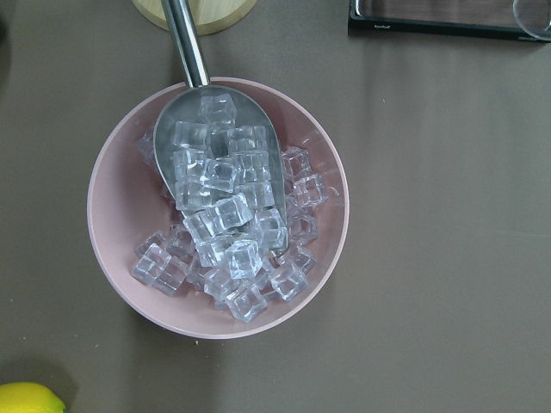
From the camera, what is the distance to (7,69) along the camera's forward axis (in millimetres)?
411

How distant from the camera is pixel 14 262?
0.398 m

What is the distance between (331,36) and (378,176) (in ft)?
0.502

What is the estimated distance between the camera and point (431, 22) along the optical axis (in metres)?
0.397

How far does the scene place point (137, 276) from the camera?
1.074 ft

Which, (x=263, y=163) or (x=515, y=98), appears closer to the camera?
(x=263, y=163)

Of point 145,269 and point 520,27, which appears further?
point 520,27

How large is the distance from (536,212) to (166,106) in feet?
1.199

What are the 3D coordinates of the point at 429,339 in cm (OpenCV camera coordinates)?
(15.0, 13.2, 39.0)

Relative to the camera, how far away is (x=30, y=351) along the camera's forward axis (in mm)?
392

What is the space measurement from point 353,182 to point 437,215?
9.0cm

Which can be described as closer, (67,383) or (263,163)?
(263,163)

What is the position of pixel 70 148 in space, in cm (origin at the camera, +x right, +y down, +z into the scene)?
(-21.0, -5.8, 40.5)

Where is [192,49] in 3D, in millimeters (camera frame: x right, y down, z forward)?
(-60, -112, 285)

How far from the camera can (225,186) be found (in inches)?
12.35

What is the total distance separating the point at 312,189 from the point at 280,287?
0.089 metres

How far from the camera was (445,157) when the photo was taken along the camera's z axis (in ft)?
1.315

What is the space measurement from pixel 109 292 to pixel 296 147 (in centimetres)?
23.4

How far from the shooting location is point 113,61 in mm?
411

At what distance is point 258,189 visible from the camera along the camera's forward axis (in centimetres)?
31.5

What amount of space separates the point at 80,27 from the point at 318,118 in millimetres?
265
